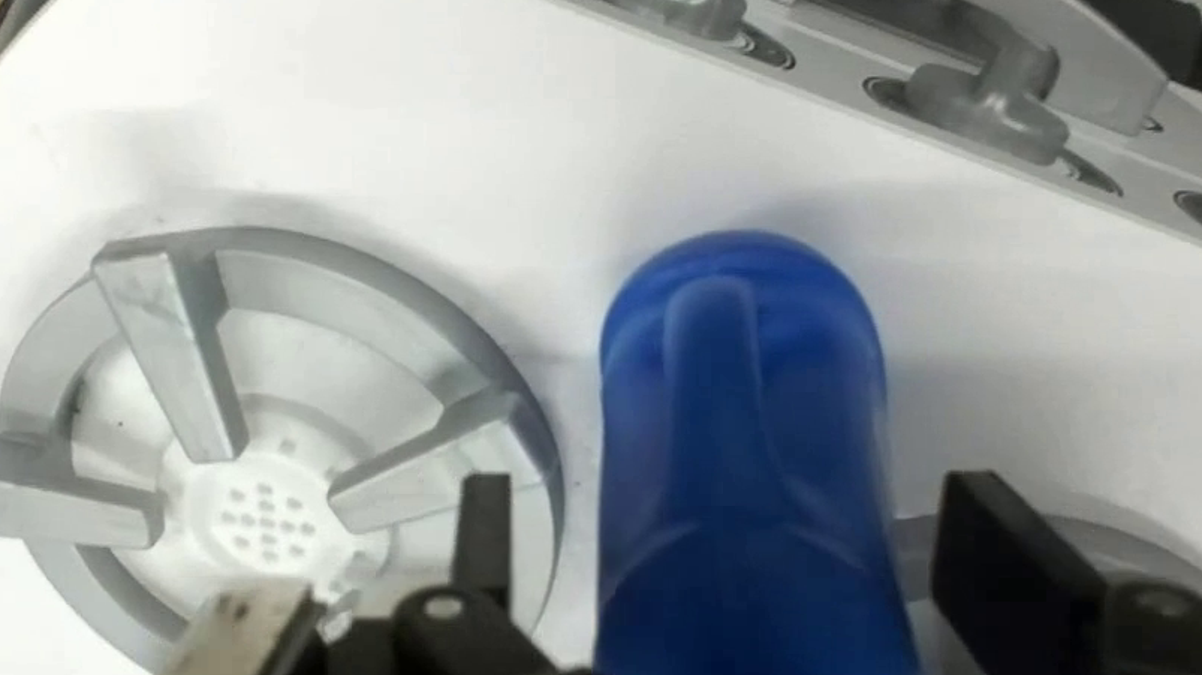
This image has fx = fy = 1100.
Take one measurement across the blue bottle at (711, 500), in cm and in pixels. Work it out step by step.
Actual span: about 4.1 cm
Opposite edges: (600, 499), (887, 504)
Apparent span = sqrt((887 - 600)^2 + (504 - 499)^2) = 287 px
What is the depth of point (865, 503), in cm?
15.2
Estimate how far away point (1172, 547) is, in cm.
22.5
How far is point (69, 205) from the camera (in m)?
0.22
